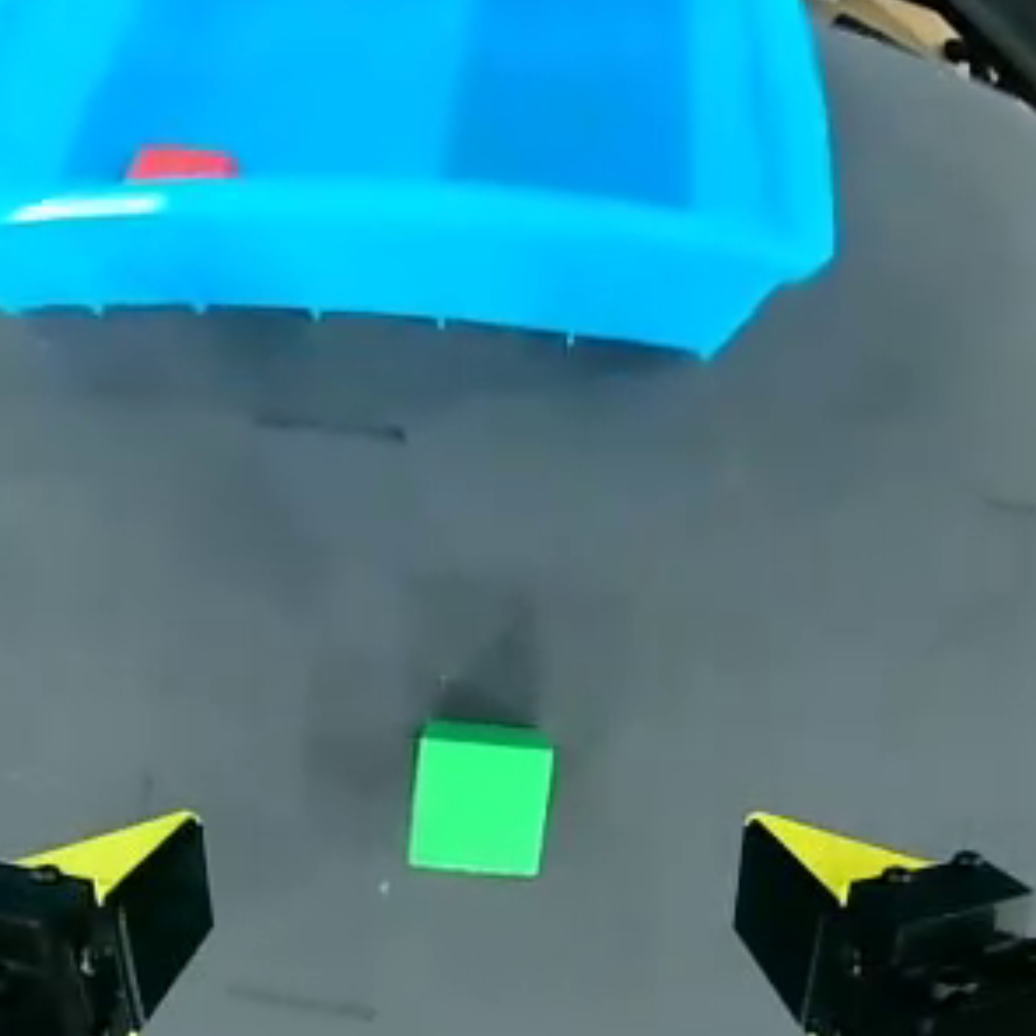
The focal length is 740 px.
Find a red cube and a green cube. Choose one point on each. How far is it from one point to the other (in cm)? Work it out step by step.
Red cube: at (180, 162), depth ~ 15.9 cm
Green cube: at (481, 799), depth ~ 15.2 cm
Offset in the image plane ~ 17.5 cm
Depth offset = 15.9 - 15.2 = 0.7 cm
Distance = sqrt(offset in the image plane**2 + depth offset**2) = sqrt(17.5**2 + 0.7**2) = 17.5 cm
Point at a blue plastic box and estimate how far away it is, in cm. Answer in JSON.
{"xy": [344, 271], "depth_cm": 15.6}
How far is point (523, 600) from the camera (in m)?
0.18
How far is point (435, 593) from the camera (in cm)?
18.2
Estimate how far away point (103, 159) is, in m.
0.19
